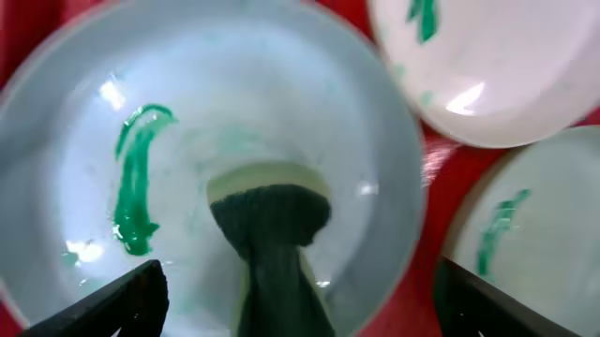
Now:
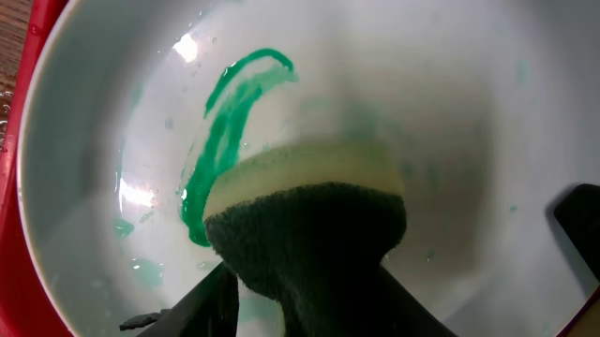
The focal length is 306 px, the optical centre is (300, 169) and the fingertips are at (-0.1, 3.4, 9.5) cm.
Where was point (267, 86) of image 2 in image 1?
[156, 129]
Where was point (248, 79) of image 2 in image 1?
[142, 127]
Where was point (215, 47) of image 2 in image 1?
[110, 109]
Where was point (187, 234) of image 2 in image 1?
[123, 249]
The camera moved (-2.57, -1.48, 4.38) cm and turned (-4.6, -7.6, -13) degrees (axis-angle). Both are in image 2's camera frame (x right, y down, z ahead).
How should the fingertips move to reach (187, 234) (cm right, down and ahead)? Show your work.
Match in image 1: (123, 249)
Lens distortion: small
Without the rotation = (123, 249) rotated by (4.6, 7.6, 13) degrees = (166, 185)
Shift in y = 185 - 234 = -49 px
Pixels from centre = 185 - 169 = 16 px
Depth = (focal length · move down - pixels from centre · move ahead) / shift = (306 · (-1.48) - 16 · 4.38) / (-49) = (-452.88 - 70.08) / (-49) = -522.96 / (-49) = 10.7 cm
Right of the camera = (x - centre x) · depth / focal length = (187 - 300) · 10.7 / 306 = -4.0 cm
Down from the camera = (y - centre y) · depth / focal length = (234 - 169) · 10.7 / 306 = 2.3 cm
Offset = (right, down, depth) - fingertips = (-4.0, 2.3, 10.7) - (-0.1, 3.4, 9.5) = (-3.9, -1.1, 1.2) cm
Would closing now pinch that exact spot? no
